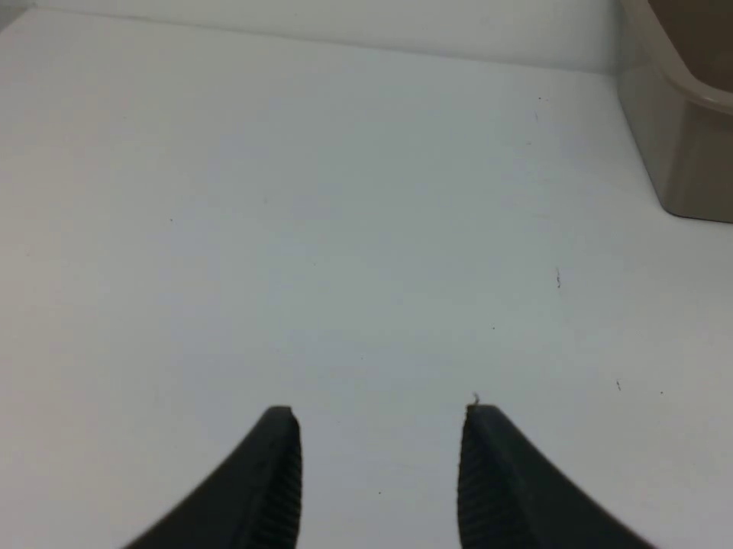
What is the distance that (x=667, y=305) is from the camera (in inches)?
13.77

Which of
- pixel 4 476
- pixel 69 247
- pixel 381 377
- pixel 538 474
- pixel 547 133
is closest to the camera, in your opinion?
pixel 538 474

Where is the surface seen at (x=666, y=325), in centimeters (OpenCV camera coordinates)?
(14.7, 2.5, 33.8)

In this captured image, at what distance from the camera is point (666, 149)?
39.0 centimetres

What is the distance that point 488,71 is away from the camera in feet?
1.757

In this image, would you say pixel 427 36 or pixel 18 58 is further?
pixel 427 36

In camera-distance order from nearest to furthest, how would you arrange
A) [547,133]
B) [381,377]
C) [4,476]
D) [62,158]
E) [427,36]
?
[4,476] → [381,377] → [62,158] → [547,133] → [427,36]

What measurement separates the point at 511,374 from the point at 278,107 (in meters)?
0.252

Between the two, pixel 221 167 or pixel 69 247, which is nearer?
pixel 69 247

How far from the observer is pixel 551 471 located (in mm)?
92

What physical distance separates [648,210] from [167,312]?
282mm

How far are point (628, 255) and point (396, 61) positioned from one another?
0.816 feet

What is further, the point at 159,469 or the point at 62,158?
the point at 62,158

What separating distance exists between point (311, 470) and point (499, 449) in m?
0.174

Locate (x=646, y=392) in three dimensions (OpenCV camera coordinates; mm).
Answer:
(124, 52, 304)

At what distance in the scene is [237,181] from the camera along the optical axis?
0.394 m

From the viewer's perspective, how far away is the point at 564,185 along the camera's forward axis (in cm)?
42.3

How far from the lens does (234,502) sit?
8.3 centimetres

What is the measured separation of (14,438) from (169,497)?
6.4 centimetres

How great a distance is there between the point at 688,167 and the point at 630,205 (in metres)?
0.046

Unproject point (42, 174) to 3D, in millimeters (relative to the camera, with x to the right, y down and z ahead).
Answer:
(-177, -54, 380)

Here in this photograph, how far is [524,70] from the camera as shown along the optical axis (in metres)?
0.542

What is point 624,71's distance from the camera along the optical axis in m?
0.492
